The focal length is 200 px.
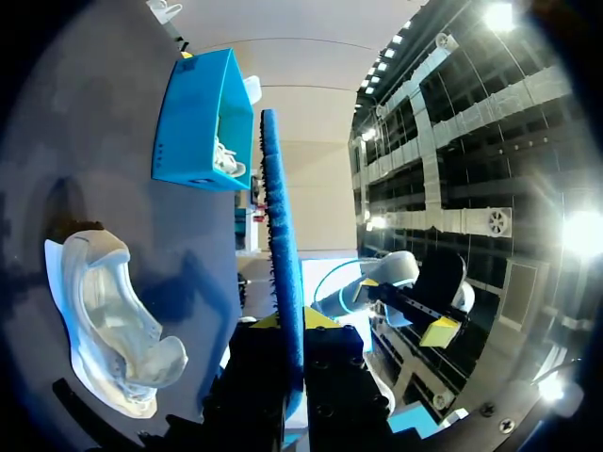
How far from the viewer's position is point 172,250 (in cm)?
39.7

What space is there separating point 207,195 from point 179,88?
38.3cm

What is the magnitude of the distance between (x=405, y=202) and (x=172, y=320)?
6428mm

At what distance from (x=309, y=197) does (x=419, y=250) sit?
442.4 centimetres

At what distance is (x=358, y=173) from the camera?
289.00 inches

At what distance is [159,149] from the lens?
29.5cm

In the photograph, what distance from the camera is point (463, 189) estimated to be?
11.409ft

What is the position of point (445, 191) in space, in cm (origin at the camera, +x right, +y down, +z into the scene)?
(373.5, -100.7, 403.9)

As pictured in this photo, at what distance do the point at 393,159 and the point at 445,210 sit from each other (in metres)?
2.56

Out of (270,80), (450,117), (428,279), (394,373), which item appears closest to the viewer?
(428,279)

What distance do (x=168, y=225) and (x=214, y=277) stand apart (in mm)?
342

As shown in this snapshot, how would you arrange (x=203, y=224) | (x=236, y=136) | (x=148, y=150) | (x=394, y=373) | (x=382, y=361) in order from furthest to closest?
(x=382, y=361) > (x=394, y=373) > (x=236, y=136) > (x=203, y=224) > (x=148, y=150)

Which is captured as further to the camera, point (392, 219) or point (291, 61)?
point (392, 219)

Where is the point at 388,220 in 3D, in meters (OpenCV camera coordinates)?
(3.058, -0.346, 6.352)

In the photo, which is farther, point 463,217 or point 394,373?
point 394,373

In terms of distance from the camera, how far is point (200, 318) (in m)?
0.51

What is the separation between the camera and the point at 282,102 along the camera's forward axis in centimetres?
210.0

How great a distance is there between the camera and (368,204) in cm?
734.0

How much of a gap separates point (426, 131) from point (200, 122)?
19.205 ft

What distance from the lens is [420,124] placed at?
4.26m

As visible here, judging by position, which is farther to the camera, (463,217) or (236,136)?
(463,217)

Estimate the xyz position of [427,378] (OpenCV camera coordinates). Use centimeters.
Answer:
(383.2, 441.3, 378.2)

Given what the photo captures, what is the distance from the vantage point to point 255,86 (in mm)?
1366
